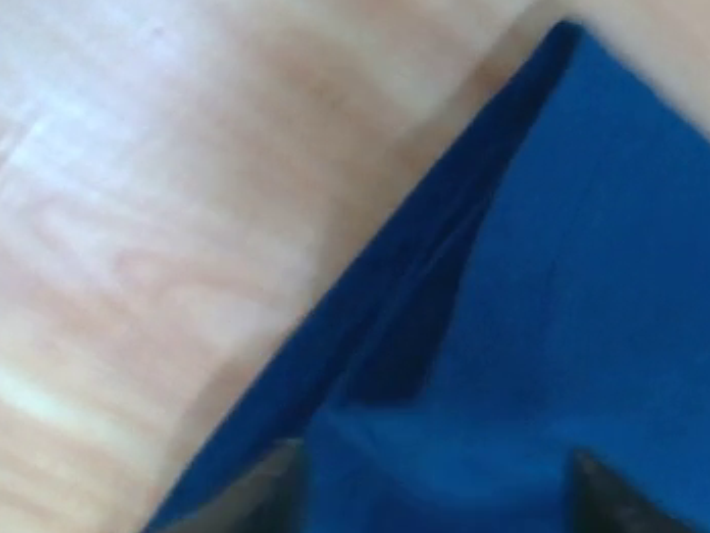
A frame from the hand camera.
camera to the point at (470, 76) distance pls 18.7 centimetres
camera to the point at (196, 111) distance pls 18.5 centimetres
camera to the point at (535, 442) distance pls 21.8 centimetres
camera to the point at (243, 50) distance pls 18.2 centimetres
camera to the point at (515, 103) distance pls 18.8 centimetres
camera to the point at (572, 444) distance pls 21.9 centimetres
